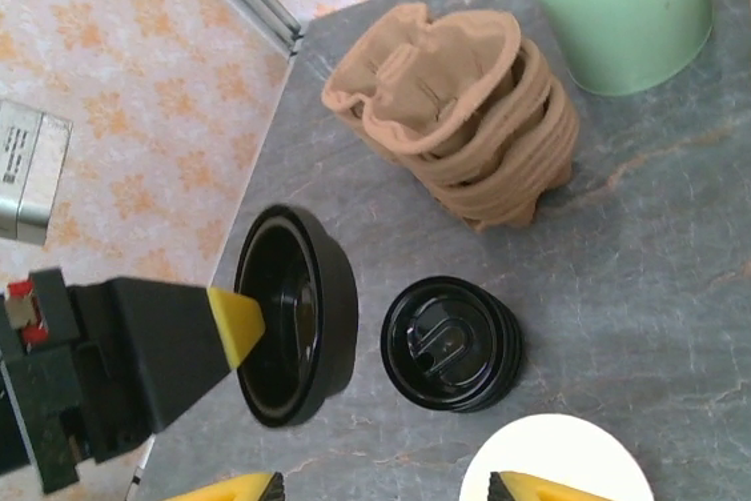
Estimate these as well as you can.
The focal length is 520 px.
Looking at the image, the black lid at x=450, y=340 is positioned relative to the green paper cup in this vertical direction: down.
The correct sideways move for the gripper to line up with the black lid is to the right.
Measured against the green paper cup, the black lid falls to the left in the image.
